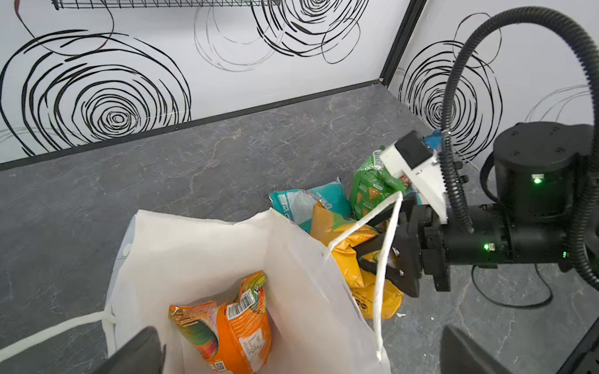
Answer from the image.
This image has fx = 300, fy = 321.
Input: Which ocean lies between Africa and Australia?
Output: The Indian Ocean lies between Africa and Australia.
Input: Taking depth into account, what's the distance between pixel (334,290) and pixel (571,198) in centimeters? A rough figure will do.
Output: 20 cm or so.
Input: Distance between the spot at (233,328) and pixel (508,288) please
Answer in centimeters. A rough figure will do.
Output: 51 cm
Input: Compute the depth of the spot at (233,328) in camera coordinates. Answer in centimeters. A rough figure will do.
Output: Its depth is about 34 cm.
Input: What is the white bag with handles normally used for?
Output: Carrying shopping or other items
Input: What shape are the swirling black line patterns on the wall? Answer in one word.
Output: Circular
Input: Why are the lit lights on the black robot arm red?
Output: The lit lights on the black robot arm are green, not red.
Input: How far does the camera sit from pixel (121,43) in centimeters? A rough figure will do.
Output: It's 52 cm away.
